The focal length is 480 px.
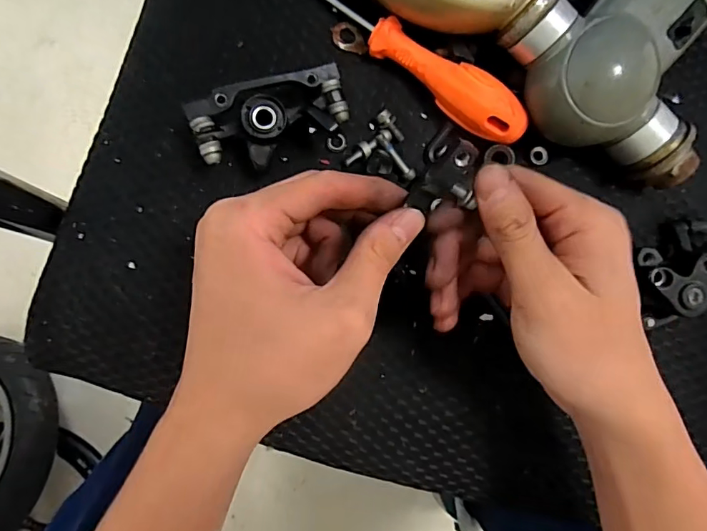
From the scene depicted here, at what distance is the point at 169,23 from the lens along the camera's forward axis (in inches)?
11.09

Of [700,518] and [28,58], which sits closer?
[700,518]

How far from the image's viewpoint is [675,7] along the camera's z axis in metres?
0.262

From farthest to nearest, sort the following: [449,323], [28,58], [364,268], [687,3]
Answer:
[28,58], [687,3], [449,323], [364,268]

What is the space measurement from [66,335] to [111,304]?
2.9 cm

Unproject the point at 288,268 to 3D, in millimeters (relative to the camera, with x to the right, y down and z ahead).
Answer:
(-26, 1, 189)

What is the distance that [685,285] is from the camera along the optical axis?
26.4cm

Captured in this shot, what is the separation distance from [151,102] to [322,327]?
0.188m

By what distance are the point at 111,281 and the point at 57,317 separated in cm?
3.5

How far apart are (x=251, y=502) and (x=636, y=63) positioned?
29.57 inches

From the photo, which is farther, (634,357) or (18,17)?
(18,17)

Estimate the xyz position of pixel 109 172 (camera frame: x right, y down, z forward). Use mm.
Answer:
(-143, -55, 279)

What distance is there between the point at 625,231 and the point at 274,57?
21.1 cm

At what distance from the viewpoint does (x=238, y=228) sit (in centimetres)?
17.9

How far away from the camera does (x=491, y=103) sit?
269 mm

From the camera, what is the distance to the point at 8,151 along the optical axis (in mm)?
840

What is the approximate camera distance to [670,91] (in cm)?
30.0

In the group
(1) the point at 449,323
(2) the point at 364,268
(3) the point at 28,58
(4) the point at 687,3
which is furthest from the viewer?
(3) the point at 28,58

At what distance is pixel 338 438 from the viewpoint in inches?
11.43

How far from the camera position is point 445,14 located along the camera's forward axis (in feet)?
0.829

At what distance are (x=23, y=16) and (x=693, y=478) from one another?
3.316ft

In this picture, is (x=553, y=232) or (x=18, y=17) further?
(x=18, y=17)

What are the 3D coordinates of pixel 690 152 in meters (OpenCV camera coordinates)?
(0.192, -0.065, 0.267)
